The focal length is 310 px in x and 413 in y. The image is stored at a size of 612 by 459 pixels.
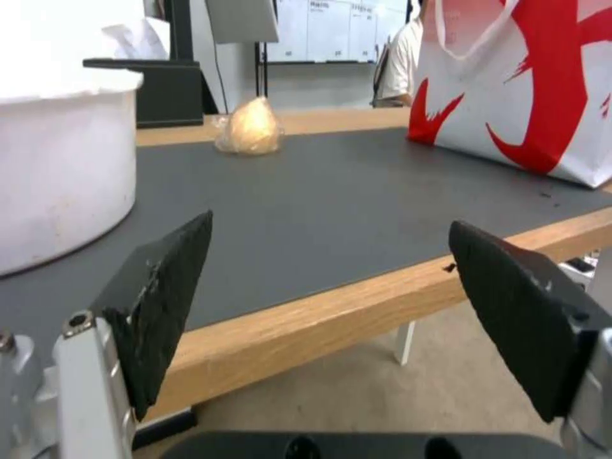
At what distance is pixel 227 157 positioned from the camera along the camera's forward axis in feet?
1.508

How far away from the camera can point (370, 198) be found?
0.351 meters

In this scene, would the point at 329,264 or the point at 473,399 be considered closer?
the point at 329,264

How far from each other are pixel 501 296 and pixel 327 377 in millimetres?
1207

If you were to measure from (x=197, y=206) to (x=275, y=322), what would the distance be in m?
0.171

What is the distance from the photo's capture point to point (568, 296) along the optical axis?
0.079m

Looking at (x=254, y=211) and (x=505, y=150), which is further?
(x=505, y=150)

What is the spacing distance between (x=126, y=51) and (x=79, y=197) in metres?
0.483

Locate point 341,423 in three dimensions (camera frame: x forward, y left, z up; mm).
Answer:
(1074, -128, -502)

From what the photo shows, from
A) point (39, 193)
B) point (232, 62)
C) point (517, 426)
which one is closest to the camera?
point (39, 193)

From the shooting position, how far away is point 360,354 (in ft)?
4.342

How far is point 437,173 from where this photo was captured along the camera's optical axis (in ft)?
1.400

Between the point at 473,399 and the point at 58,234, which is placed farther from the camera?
the point at 473,399

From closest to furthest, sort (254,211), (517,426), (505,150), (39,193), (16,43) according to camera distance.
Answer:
(39,193) < (254,211) < (505,150) < (16,43) < (517,426)

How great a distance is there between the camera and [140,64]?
0.579m

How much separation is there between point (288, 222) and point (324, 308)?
0.109 metres

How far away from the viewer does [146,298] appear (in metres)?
0.084

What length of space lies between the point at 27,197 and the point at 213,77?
2802mm

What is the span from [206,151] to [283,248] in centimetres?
28.0

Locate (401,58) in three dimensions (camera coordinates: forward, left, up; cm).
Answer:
(203.2, -64.1, 85.5)

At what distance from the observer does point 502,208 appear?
1.095ft

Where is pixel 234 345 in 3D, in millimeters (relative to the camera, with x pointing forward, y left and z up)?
(177, 40, -49)

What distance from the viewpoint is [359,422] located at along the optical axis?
1080mm
